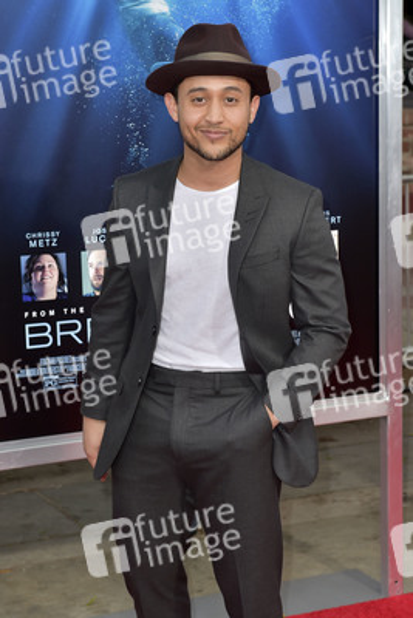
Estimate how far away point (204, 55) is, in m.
2.383
